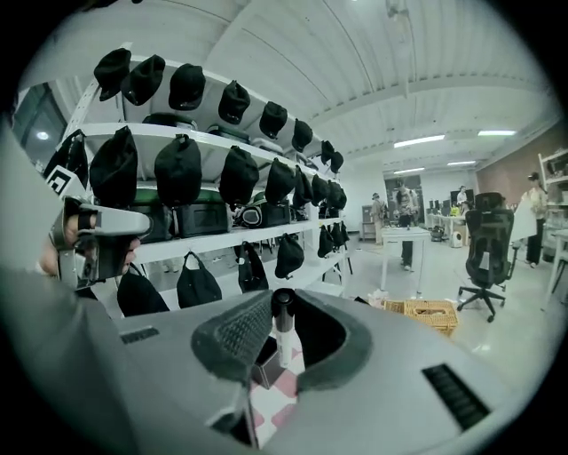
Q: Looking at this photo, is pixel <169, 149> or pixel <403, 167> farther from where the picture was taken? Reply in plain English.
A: Looks like pixel <403, 167>.
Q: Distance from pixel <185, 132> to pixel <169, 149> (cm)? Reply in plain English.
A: Roughly 11.4 centimetres.
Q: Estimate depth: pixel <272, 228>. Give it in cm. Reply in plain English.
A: Somewhere near 68.2 centimetres.
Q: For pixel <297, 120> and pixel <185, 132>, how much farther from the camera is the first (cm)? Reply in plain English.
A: It's 47.8 centimetres deeper.
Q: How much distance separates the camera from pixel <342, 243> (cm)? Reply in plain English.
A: Maybe 120.3 centimetres.
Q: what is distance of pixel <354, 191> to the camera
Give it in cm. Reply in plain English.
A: Somewhere near 410.5 centimetres.
